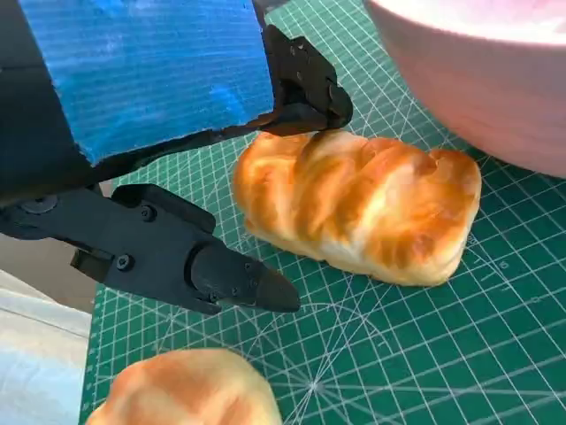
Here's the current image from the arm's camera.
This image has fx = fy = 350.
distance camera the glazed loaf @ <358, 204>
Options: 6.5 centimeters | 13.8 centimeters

13.8 centimeters

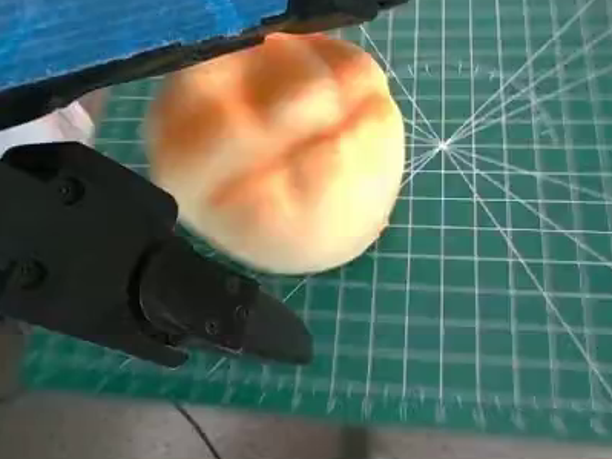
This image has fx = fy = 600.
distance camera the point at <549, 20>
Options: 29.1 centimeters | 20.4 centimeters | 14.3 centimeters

20.4 centimeters

